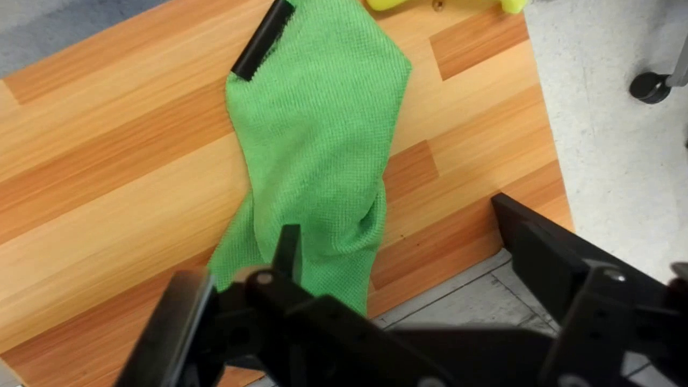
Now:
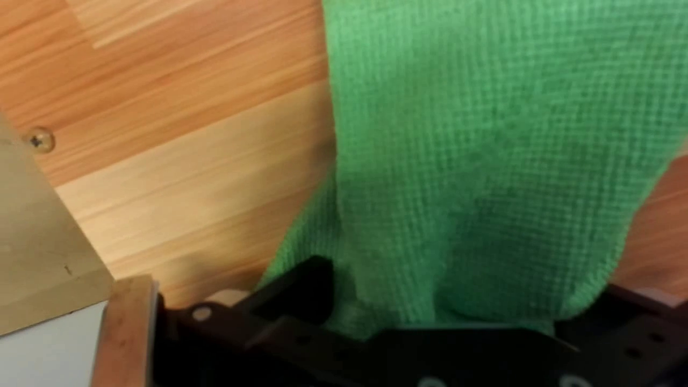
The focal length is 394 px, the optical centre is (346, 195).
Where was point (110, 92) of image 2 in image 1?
out of view
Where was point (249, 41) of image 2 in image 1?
[30, 193]
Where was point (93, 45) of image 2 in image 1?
out of view
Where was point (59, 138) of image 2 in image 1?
out of view
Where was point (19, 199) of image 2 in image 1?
out of view
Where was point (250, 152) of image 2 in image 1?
[42, 246]
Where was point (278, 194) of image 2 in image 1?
[64, 265]
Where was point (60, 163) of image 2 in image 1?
out of view
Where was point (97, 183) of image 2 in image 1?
out of view
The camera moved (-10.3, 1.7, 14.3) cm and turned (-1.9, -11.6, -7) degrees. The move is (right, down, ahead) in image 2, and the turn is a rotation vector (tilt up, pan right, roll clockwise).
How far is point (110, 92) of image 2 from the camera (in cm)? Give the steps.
Match in image 1: out of view, so can't triangulate
Depth by eye ≈ 12.3 cm
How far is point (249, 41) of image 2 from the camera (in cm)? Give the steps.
Match in image 1: (30, 193)
Lens distortion: small
With the camera's turn undone = (30, 193) rotated by (1.9, 11.6, 7) degrees = (146, 152)
Shift in y = 152 − 41 = 111 px
Pixels from centre = 152 − 195 = -43 px
Depth = (focal length × move down − pixels from centre × move ahead) / shift = (394 × 1.7 − (-43) × 14.3) / 111 = (669.8 − (-614.9)) / 111 = 1284.7 / 111 = 11.6 cm
